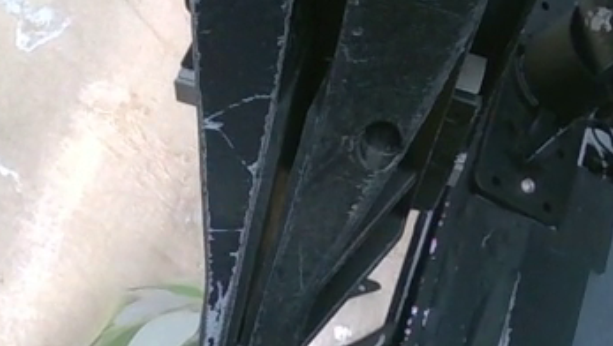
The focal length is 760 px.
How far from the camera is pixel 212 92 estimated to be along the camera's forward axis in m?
0.14

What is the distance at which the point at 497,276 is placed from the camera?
1.565 ft

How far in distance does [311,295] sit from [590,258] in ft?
1.31

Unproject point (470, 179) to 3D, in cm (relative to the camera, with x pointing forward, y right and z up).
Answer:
(48.8, 10.5, -0.5)

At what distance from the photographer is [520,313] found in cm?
47.4

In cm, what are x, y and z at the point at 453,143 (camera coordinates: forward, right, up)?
(17.6, 3.3, 0.6)

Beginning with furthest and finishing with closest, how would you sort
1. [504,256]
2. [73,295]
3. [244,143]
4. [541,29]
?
[541,29], [504,256], [73,295], [244,143]

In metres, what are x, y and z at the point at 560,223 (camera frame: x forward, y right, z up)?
(0.500, 0.167, -0.034)

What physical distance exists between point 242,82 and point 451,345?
1.144ft

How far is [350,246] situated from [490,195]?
0.35 m

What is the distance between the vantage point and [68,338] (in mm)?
385

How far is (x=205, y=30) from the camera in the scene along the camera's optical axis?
0.14m

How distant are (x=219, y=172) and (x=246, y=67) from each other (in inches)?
0.82

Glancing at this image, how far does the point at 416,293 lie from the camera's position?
458 millimetres

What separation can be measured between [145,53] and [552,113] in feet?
0.86

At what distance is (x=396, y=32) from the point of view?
0.430 feet

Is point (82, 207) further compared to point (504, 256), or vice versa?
point (504, 256)

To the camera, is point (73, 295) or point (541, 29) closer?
point (73, 295)

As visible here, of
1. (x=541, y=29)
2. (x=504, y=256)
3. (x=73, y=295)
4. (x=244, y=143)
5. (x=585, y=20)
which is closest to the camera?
(x=244, y=143)

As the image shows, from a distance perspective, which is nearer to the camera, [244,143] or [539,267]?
[244,143]

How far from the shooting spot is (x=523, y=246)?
0.49 m

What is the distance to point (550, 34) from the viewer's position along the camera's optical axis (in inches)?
19.25

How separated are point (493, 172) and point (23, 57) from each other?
288 millimetres
